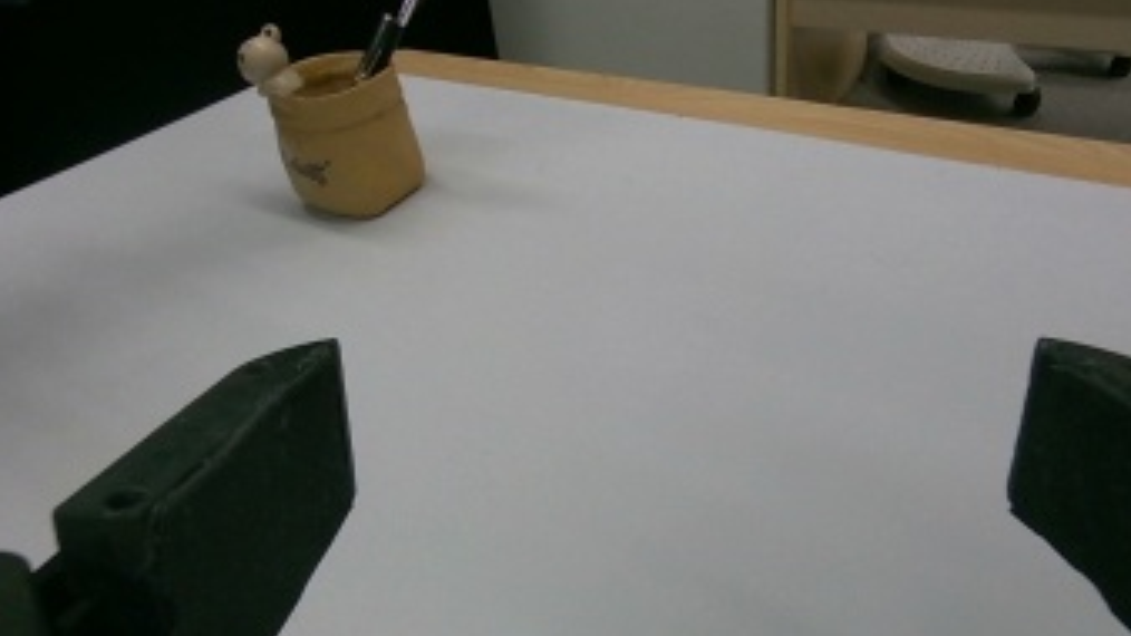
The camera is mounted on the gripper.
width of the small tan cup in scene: 7.5 centimeters
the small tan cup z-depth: 41.1 centimeters
